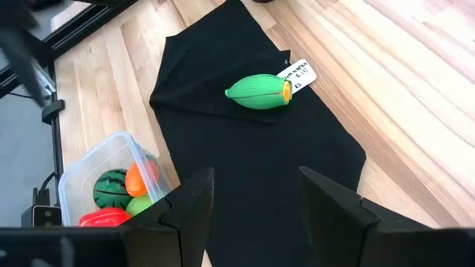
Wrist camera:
Q: After rotating this photo by 360 degrees, is the red toy located at [109, 217] to the right or left of the white tag located at [299, 73]?
A: left
Q: Taking rightward in the camera view as positive, is the sideways position of the white tag located at [299, 73] minus that of the gripper negative or positive?
A: positive
Q: If I'm looking into the lens and want the red toy located at [109, 217] moved next to the bright green oval toy vegetable located at [261, 92], do I move it to my left or right?
A: left
